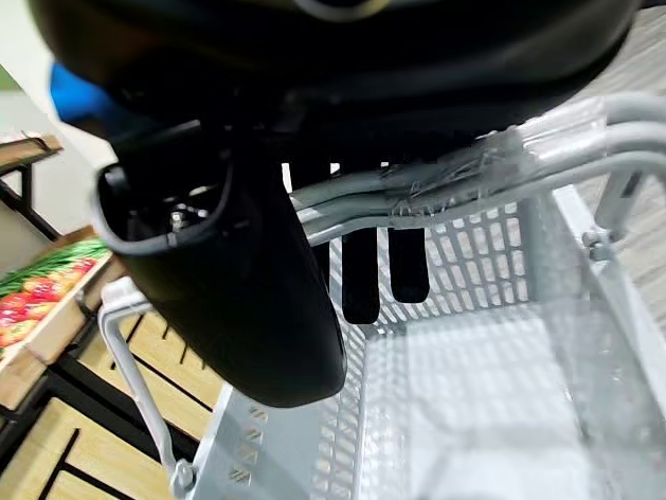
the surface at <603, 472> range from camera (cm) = 22.0
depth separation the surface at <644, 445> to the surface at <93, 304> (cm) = 64.2
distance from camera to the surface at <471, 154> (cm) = 7.4
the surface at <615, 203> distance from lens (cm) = 11.9
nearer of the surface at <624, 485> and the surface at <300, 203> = surface at <300, 203>
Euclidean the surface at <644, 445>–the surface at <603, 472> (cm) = 11.5
